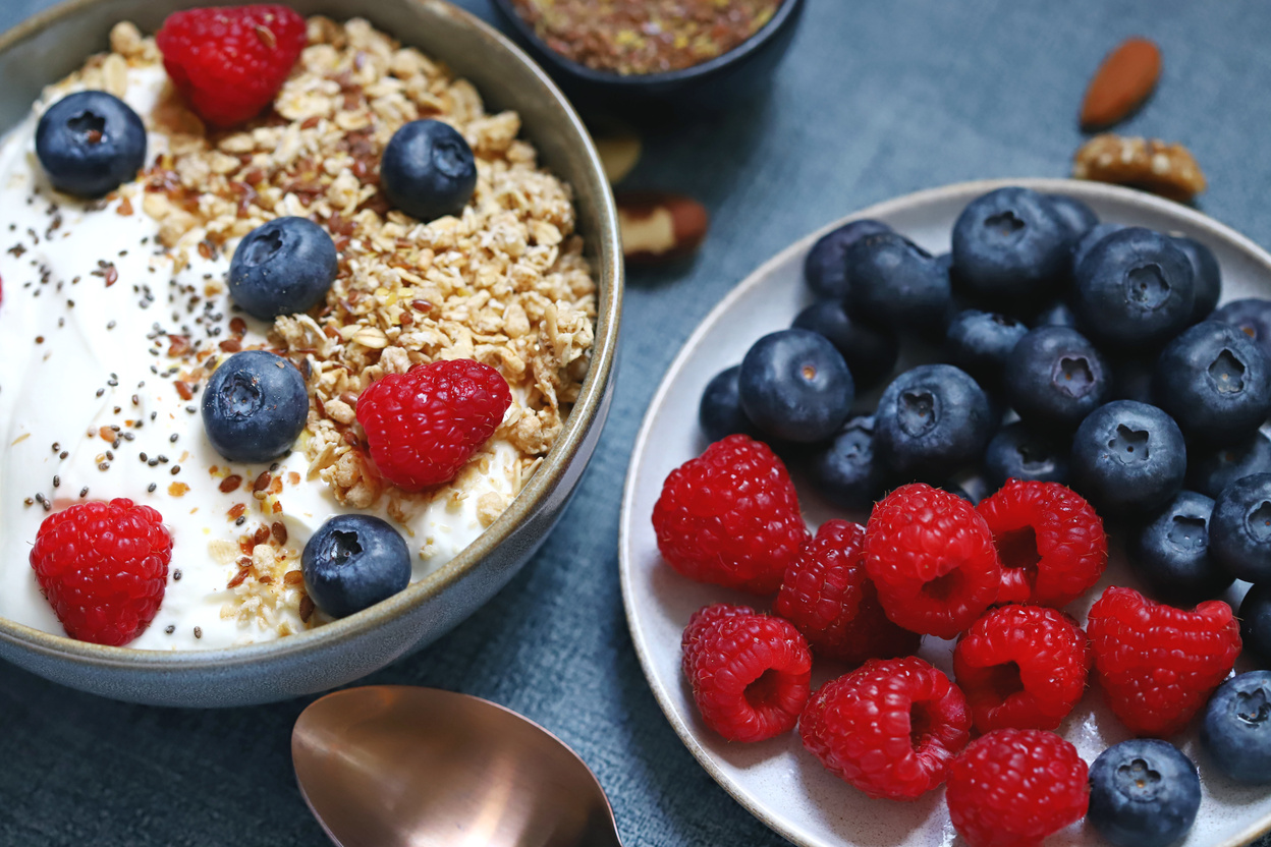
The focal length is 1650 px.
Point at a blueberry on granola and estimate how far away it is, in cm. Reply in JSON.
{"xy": [255, 406], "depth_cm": 21.6}
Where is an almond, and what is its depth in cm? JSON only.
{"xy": [1121, 82], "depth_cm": 27.4}
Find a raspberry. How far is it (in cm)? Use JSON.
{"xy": [887, 727], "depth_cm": 21.1}
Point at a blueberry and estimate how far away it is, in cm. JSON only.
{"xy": [1134, 290], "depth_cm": 23.1}
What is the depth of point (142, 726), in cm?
24.1
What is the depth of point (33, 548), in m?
0.219
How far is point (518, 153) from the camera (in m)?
0.249
